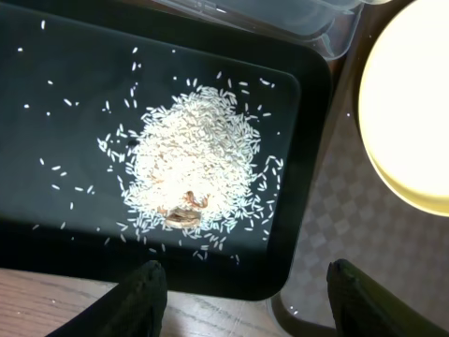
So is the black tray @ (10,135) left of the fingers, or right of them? Left.
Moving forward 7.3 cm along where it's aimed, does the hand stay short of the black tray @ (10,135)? Yes.
